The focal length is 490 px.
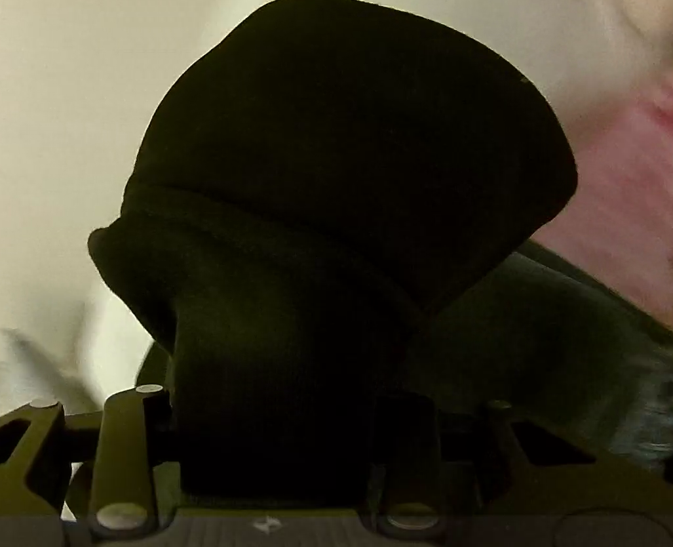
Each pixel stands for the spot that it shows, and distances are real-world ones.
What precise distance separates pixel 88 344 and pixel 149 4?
0.620m

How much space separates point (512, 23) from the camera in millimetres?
282

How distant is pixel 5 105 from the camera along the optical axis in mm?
547

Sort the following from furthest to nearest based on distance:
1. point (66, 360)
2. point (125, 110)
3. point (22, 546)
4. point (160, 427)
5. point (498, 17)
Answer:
point (66, 360) → point (125, 110) → point (498, 17) → point (160, 427) → point (22, 546)

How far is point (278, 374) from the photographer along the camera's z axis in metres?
0.086

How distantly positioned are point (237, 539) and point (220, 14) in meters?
0.405

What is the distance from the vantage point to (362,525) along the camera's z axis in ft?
0.187

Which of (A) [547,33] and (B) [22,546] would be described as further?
(A) [547,33]

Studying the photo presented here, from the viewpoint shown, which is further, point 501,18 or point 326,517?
point 501,18

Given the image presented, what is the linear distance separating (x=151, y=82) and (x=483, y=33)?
16.88 inches

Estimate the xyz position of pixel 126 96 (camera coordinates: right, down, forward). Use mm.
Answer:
(-268, -231, 564)

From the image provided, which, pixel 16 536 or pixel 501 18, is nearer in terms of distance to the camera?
pixel 16 536

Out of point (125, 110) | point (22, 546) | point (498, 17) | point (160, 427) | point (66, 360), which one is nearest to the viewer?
point (22, 546)

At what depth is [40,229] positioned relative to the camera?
2.539 ft

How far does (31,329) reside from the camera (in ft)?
3.534

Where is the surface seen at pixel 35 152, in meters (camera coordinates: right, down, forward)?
(-0.452, -0.185, 0.625)

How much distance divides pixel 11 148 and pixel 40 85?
14.6cm

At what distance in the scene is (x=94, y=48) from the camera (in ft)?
1.643

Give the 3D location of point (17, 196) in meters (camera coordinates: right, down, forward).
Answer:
(-0.539, -0.132, 0.701)

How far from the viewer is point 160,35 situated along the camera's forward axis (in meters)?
0.497

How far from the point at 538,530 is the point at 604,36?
341 mm

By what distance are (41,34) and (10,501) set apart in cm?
61.6

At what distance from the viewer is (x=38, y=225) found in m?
0.765
